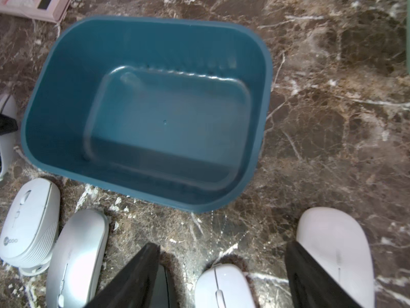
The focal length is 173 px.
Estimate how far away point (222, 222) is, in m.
0.20
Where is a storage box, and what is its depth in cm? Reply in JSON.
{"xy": [55, 93], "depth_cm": 19.8}
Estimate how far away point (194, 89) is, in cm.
23.0
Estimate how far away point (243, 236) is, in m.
0.19
